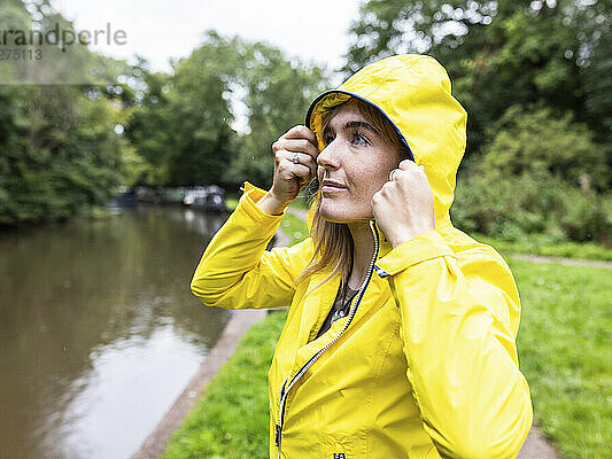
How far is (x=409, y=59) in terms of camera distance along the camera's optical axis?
134 cm

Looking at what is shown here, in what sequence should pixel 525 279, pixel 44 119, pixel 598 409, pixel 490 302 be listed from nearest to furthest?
pixel 490 302, pixel 598 409, pixel 525 279, pixel 44 119

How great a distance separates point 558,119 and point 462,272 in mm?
19331

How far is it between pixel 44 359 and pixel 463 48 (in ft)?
71.1

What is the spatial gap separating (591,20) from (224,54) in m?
22.7

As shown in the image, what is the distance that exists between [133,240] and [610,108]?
16972 millimetres

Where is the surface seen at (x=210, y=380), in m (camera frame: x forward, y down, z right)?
(4.50, 1.43, -0.90)

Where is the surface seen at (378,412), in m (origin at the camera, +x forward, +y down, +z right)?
(1.19, 0.46, 0.18)

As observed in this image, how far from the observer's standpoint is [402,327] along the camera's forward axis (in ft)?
3.40

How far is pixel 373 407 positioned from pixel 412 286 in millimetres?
371

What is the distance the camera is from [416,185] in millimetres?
1080

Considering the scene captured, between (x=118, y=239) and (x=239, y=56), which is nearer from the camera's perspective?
(x=118, y=239)

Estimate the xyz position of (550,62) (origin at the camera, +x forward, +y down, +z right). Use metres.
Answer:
(17.86, -6.25, 9.15)

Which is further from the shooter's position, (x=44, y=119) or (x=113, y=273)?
(x=44, y=119)

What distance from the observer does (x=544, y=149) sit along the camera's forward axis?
15.2 metres

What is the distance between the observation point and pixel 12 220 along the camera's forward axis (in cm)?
1910

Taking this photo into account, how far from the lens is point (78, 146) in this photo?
24505 millimetres

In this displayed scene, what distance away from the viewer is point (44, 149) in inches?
883

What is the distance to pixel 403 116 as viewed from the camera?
4.03 feet

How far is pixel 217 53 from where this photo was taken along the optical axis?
108 ft

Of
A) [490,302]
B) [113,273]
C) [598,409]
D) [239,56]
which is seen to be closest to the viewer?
[490,302]

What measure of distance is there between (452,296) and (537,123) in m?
17.4

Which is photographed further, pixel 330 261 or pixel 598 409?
pixel 598 409
